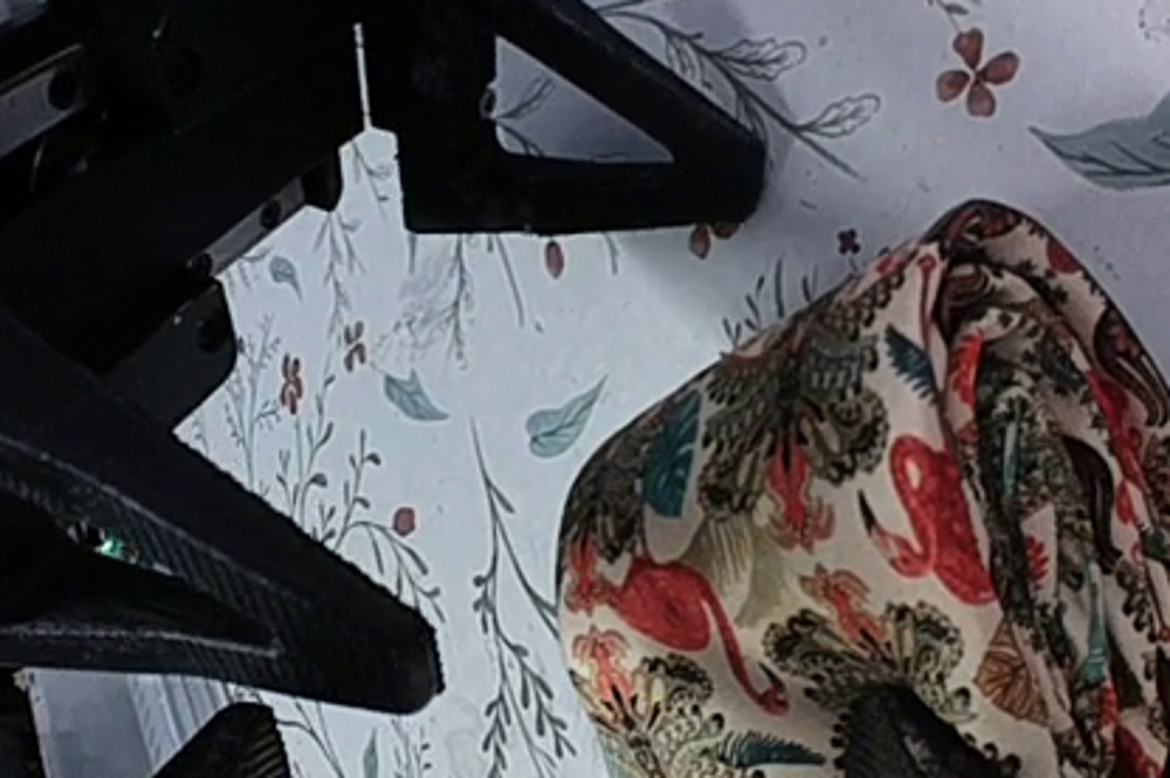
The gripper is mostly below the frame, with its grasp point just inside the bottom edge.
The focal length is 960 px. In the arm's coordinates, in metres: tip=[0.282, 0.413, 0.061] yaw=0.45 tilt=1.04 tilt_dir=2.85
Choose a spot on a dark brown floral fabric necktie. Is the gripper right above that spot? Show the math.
Dark brown floral fabric necktie: pixel (943, 494)
Spot straight below the gripper: (672, 712)
Offset right in the picture ≈ 0.039 m
Offset up in the picture ≈ 0.027 m
Picture right, in the arm's axes = (cos(yaw), sin(yaw)) = (cos(0.45), sin(0.45)) = (0.900, 0.435)
Picture up, in the arm's axes = (-sin(yaw), cos(yaw)) = (-0.435, 0.900)
Move = offset right × picture right + offset up × picture up = 0.039 × (0.900, 0.435) + 0.027 × (-0.435, 0.900) = (0.023, 0.041) m
New position = tip + move = (0.282, 0.413) + (0.023, 0.041) = (0.305, 0.454) m
Length of the move = √(0.023² + 0.041²) = 0.047 m
Lined up (within 0.02 m)? 0.047 ≥ 0.02, so no
